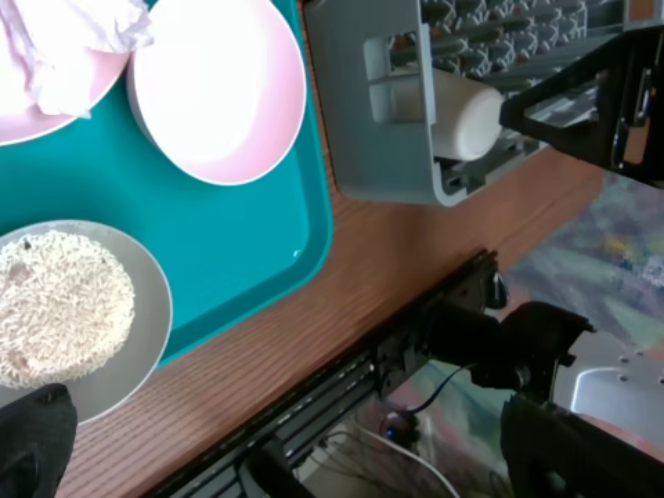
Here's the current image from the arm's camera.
If you want to line up with the white napkin @ (57,28), is it a left or a right move?
Options: left | right
Answer: left
to reach the smaller white bowl @ (216,83) the gripper should move how much each direction in its frame
Options: right 5 centimetres, up 4 centimetres and forward 26 centimetres | left 5 centimetres, up 4 centimetres and forward 26 centimetres | right 5 centimetres, down 4 centimetres and forward 26 centimetres | left 5 centimetres, down 4 centimetres and forward 26 centimetres
Answer: left 5 centimetres, up 4 centimetres and forward 26 centimetres
left or right of the gripper, the teal tray @ (238,240)?
Options: left | right
Answer: left
Forward gap along the gripper's pointing direction between gripper tips and the teal tray @ (238,240)?
Options: 25 centimetres | 47 centimetres | 89 centimetres
Answer: 25 centimetres
